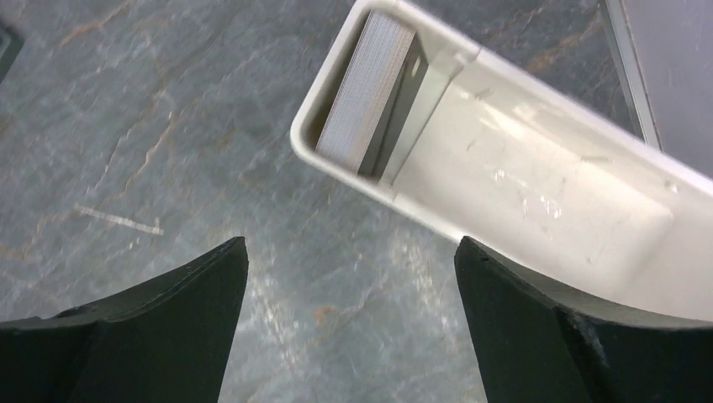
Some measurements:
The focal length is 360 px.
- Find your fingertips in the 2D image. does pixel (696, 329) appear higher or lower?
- lower
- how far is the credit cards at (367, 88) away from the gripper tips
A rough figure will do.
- around 9 centimeters
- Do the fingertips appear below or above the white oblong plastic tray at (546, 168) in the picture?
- below
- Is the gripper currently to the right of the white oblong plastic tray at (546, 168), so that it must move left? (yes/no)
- no
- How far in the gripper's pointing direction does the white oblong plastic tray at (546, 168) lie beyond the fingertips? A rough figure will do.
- around 10 centimeters
